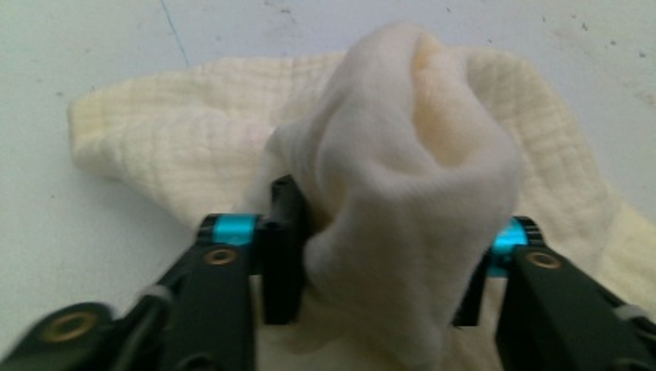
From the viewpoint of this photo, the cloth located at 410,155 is seven centimetres away.
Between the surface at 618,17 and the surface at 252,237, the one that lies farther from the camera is the surface at 618,17.
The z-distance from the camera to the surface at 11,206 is thirteen centimetres.
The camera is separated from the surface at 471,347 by nine centimetres.
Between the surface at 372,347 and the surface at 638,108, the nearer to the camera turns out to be the surface at 372,347.
